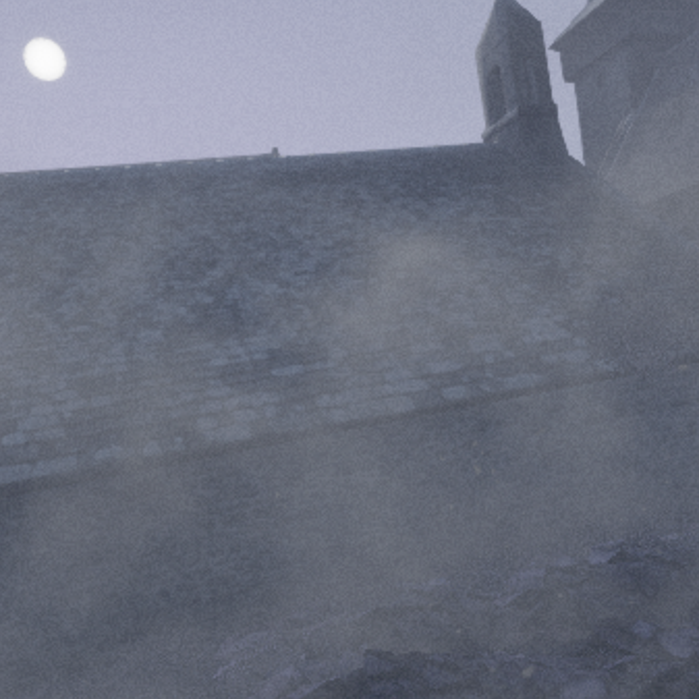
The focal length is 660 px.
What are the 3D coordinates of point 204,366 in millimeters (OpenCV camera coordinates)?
(-2394, 308, 10944)

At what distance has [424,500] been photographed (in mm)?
10761

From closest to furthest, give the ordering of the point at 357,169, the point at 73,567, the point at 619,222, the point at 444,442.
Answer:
1. the point at 73,567
2. the point at 444,442
3. the point at 619,222
4. the point at 357,169

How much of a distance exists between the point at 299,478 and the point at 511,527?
12.6 feet

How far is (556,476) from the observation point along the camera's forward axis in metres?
11.5

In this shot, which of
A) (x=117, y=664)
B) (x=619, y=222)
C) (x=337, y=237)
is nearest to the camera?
(x=117, y=664)

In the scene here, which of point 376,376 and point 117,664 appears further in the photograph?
point 376,376

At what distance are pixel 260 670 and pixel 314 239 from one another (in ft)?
29.2

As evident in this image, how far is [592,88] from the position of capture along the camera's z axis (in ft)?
89.6

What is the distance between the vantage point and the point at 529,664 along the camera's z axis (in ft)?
21.6

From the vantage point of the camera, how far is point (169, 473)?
960 centimetres

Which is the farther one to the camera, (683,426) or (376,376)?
(683,426)

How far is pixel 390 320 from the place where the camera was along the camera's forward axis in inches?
486

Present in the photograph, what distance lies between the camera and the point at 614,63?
1023 inches

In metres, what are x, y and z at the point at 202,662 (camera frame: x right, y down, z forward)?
(-2.00, 4.28, 8.77)

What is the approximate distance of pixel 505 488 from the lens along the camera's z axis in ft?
36.8

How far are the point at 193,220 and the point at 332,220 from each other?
301 centimetres

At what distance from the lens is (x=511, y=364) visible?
1170 cm

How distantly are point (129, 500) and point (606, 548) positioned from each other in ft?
23.8

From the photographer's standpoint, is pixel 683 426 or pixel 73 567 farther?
pixel 683 426

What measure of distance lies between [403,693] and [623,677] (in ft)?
6.66

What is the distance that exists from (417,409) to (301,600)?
3.45 meters

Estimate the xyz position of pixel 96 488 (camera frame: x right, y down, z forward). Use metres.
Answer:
(-3.59, 2.00, 9.29)
